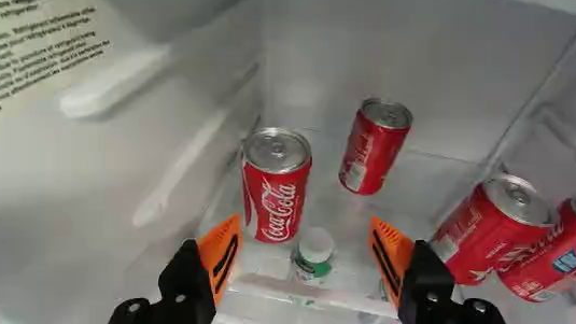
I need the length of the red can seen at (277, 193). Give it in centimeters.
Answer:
Around 11.1 centimeters.
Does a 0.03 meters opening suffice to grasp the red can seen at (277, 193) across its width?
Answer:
No.
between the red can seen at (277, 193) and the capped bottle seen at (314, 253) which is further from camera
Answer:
The capped bottle.
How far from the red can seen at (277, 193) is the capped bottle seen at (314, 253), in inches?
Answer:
Around 5.0 inches.
